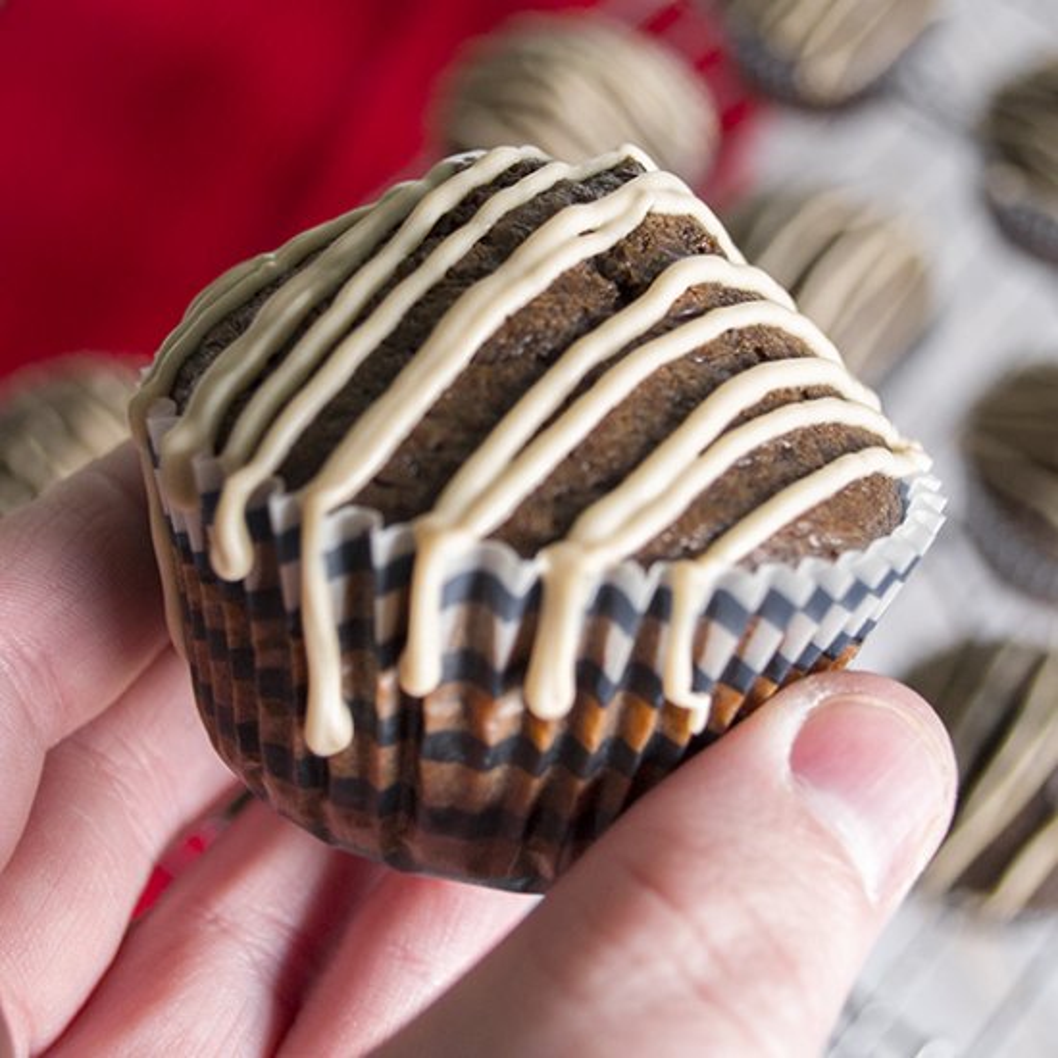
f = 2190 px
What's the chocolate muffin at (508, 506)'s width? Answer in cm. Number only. 6.0
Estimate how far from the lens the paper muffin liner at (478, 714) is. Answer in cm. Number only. 18.0
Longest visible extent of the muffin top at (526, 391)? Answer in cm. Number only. 6.3
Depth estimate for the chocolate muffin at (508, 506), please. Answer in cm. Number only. 17.0
